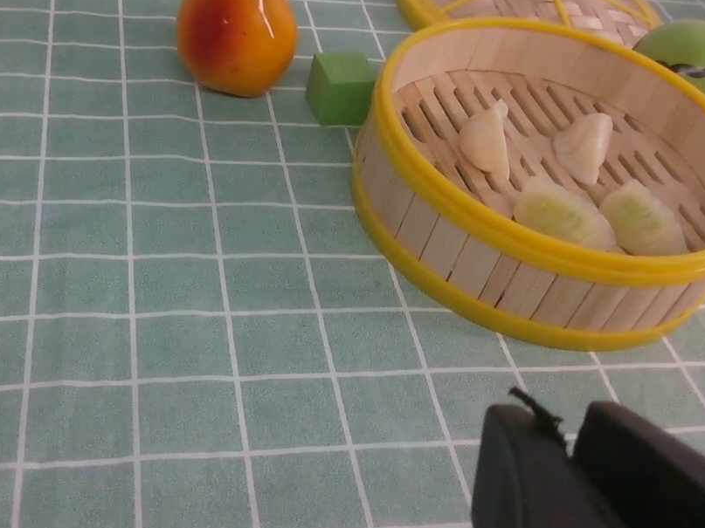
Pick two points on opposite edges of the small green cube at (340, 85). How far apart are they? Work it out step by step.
Actual size ≈ 4.7 cm
Edge pixels: (339, 124), (342, 52)
Size in pixels = sqrt((342 - 339)^2 + (124 - 52)^2) = 72 px
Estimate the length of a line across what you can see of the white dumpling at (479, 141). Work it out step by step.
Actual size ≈ 2.6 cm
Edge pixels: (459, 142), (505, 140)
Size in pixels = sqrt((505 - 459)^2 + (142 - 140)^2) = 46 px
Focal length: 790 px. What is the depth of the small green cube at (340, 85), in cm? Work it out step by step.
Depth = focal length * actual size / size in pixels = 790 * 4.7 / 72 = 51.6 cm
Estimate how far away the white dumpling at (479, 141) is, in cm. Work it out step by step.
Depth = focal length * actual size / size in pixels = 790 * 2.6 / 46 = 44.7 cm
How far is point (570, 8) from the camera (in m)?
0.604
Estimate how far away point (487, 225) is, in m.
0.381
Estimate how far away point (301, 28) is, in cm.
59.8
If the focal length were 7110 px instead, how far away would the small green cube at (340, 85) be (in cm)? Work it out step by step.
Depth = focal length * actual size / size in pixels = 7110 * 4.7 / 72 = 464.1 cm
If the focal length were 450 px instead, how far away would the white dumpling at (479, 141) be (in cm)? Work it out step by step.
Depth = focal length * actual size / size in pixels = 450 * 2.6 / 46 = 25.4 cm
